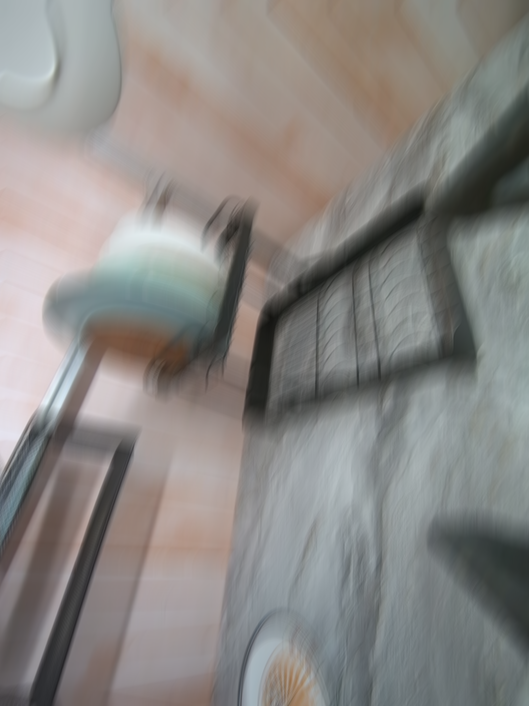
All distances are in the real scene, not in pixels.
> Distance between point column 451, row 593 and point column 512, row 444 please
Roughly 16.3 centimetres in a straight line.
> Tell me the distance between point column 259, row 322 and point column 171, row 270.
Around 37.4 centimetres.
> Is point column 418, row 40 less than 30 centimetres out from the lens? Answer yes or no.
no
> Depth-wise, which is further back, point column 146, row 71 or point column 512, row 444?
Point column 146, row 71 is the more distant one.
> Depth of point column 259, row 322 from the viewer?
74.0 centimetres from the camera.
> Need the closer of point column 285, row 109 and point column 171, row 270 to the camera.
Looks like point column 171, row 270.
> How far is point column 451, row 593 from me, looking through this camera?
Estimated at 27.8 centimetres.
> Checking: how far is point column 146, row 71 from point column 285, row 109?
Roughly 29.9 centimetres in a straight line.
